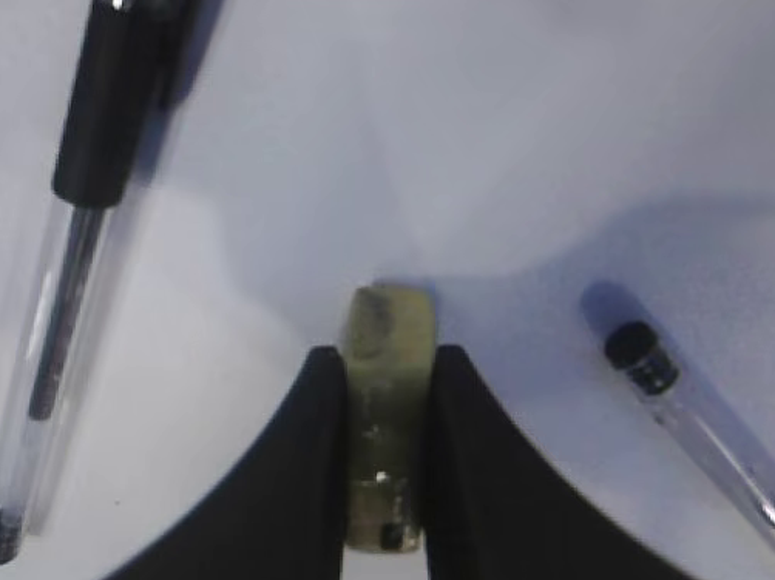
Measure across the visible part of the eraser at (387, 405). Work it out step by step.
Physical size ≈ 3.9 cm
Opposite edges: (387, 281), (387, 553)
Size in the image = 553 - 281 = 272 px
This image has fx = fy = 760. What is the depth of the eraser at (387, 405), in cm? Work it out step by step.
Depth = focal length · physical size / size in the image = 760 · 3.9 / 272 = 10.9 cm
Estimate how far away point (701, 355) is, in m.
0.120
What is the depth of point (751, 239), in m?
0.111
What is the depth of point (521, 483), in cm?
7.9
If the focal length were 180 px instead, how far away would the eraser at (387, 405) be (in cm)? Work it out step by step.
Depth = focal length · physical size / size in the image = 180 · 3.9 / 272 = 2.6 cm
